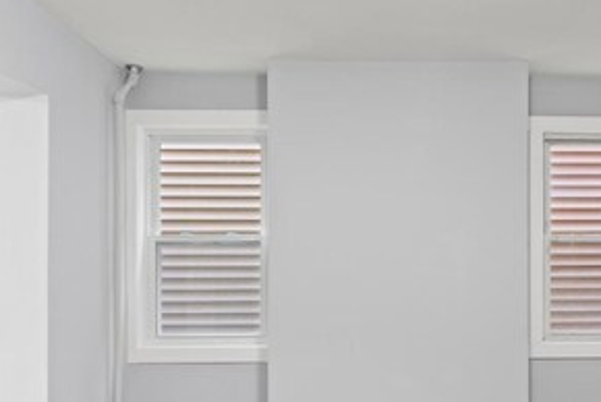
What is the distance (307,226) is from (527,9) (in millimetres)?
1793

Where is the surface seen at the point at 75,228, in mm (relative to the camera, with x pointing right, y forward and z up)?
(-1210, 4123, -167)

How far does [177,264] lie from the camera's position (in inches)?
192

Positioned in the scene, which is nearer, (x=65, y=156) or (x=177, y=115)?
(x=65, y=156)

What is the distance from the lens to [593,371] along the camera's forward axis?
441cm

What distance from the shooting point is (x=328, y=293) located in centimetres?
428

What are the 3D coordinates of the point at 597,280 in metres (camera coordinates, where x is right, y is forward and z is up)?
(2.03, 4.54, -0.54)

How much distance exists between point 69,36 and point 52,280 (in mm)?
1308

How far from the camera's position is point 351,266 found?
4.28 meters

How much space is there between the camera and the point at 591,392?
4.39 meters

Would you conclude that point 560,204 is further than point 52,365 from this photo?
Yes

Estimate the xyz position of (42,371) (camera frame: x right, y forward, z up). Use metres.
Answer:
(-1.28, 3.74, -0.87)

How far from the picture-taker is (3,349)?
12.5 feet

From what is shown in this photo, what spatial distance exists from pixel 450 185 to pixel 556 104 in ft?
3.34

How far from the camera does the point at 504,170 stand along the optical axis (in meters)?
4.21

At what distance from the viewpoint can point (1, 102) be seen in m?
3.89

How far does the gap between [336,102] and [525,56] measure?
1170 millimetres

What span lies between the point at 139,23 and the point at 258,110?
1107 millimetres

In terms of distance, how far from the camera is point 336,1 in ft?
11.1

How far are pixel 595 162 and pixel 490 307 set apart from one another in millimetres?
1340
